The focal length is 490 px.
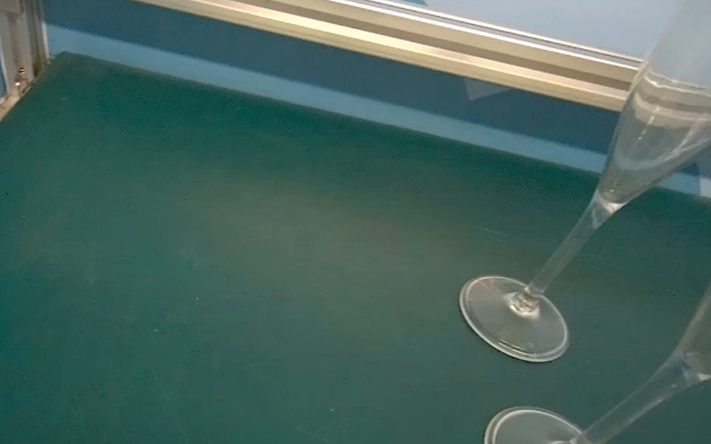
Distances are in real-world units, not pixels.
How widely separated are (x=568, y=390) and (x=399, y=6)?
28.3 cm

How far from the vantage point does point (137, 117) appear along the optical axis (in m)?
0.400

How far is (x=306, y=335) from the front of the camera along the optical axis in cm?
28.4

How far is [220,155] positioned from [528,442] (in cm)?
27.6

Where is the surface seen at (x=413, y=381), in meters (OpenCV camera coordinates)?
(0.032, 0.084, 0.285)

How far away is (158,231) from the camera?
12.18 inches

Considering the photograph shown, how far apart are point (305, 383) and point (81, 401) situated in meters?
0.117

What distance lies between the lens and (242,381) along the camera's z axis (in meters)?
0.245

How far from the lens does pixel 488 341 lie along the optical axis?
0.328 m

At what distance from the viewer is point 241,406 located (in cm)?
23.3

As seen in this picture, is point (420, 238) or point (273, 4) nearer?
point (420, 238)

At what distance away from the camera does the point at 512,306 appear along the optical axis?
1.183ft

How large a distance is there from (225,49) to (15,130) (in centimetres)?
19.1

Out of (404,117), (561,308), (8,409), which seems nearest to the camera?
(8,409)

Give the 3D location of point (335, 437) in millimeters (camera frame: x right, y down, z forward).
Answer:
(-8, 100, 240)

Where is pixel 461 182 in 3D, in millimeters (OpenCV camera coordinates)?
(81, -24, 469)

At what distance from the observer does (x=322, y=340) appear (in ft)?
0.936

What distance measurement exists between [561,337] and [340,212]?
0.531 ft

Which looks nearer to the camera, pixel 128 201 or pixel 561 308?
pixel 128 201

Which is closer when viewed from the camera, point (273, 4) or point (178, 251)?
point (178, 251)

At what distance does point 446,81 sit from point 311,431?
327 millimetres

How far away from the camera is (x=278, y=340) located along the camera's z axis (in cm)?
27.4

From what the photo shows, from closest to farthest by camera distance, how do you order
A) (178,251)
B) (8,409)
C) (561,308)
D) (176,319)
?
(8,409) → (176,319) → (178,251) → (561,308)
